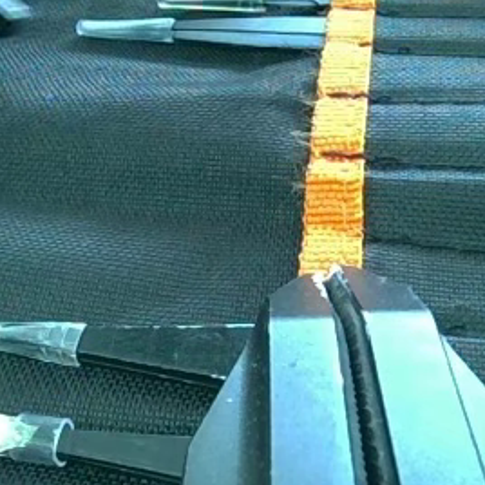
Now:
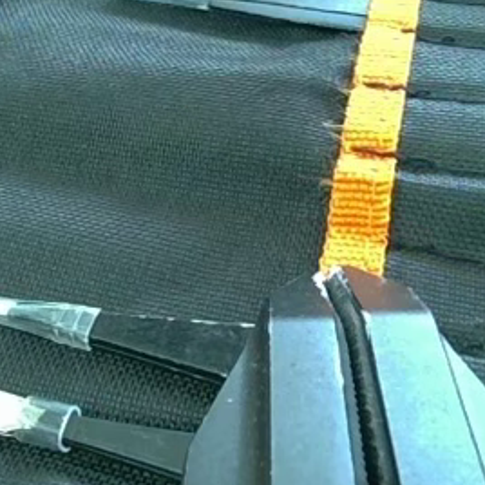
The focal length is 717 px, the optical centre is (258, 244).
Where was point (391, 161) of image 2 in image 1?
[360, 162]
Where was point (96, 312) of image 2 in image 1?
[82, 327]
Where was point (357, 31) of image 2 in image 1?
[317, 49]
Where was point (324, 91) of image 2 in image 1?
[290, 104]
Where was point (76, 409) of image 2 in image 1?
[69, 423]
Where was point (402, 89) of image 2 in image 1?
[364, 96]
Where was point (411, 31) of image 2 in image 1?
[368, 44]
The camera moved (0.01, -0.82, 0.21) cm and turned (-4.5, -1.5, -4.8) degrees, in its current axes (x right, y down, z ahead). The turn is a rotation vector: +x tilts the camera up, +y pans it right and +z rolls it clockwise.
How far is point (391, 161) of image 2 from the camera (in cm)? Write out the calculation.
Same point in image 1: (360, 162)
Lens distortion: small
Without the rotation = (360, 162) rotated by (4.5, 1.5, 4.8) degrees = (390, 114)
Shift in y = 114 − 161 = -47 px
Pixels from centre = 114 − 244 = -130 px
Depth = (focal length × move down − pixels from centre × move ahead) / shift = (717 × (-0.82) − (-130) × 0.21) / (-47) = (-587.94 − (-27.3)) / (-47) = -560.64 / (-47) = 11.9 cm
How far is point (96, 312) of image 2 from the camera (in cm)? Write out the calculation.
Same point in image 1: (82, 327)
Lens distortion: small
Without the rotation = (82, 327) rotated by (4.5, 1.5, 4.8) degrees = (99, 256)
Shift in y = 256 − 312 = -56 px
Pixels from centre = 256 − 244 = 12 px
Depth = (focal length × move down − pixels from centre × move ahead) / shift = (717 × (-0.82) − 12 × 0.21) / (-56) = (-587.94 − 2.52) / (-56) = -590.46 / (-56) = 10.5 cm
